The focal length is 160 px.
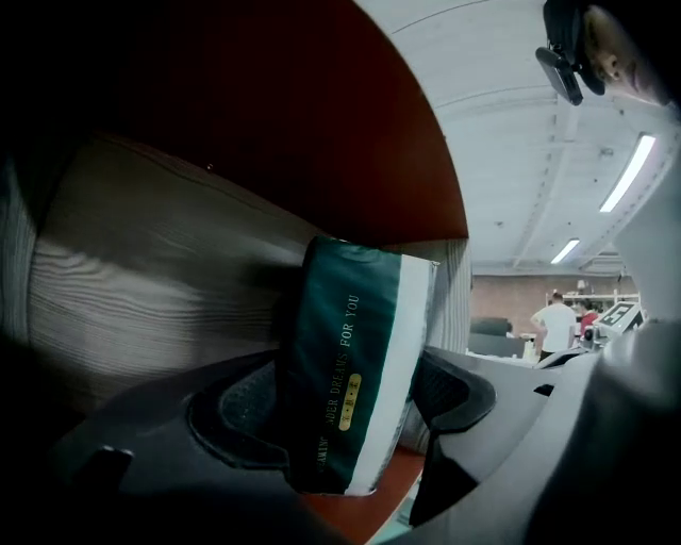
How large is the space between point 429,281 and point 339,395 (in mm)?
87

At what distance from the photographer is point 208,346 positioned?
3.44 inches

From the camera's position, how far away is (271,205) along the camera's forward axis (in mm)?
132

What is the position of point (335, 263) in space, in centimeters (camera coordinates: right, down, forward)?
(-0.4, -0.5, 8.8)

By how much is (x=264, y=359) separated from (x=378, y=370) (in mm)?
71

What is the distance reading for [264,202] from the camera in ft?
0.413

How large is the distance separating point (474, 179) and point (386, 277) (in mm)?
2433

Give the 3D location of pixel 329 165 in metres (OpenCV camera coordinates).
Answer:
(-0.008, -0.064, 0.085)

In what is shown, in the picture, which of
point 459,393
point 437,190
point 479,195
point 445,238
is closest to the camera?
point 459,393

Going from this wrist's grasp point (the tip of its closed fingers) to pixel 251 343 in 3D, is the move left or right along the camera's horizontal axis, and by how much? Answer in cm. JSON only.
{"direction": "left", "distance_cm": 8.2}

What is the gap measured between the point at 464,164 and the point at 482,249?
2.568 metres

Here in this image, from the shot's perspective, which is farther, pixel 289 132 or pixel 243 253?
pixel 243 253

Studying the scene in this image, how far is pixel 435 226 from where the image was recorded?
124 mm

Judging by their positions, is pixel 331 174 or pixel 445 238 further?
pixel 445 238

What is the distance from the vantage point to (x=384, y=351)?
0.084m

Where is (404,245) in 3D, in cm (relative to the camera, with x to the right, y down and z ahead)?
(6.7, -3.0, 16.8)

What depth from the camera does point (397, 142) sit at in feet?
0.198

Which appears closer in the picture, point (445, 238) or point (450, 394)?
point (450, 394)

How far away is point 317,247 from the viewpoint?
3.55 inches

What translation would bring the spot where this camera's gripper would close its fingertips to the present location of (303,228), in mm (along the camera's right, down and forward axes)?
(-49, -100, 51)

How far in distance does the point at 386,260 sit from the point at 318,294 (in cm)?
4.3

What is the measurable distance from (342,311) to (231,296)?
0.273ft

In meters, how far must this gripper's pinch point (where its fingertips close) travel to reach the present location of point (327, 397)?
0.040

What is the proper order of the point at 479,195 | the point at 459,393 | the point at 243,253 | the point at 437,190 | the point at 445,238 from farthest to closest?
1. the point at 479,195
2. the point at 445,238
3. the point at 243,253
4. the point at 437,190
5. the point at 459,393

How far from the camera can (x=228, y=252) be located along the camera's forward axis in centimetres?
10.1

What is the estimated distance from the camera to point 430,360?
86 millimetres

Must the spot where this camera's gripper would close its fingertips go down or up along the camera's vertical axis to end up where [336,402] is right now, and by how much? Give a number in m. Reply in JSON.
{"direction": "down", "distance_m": 0.023}
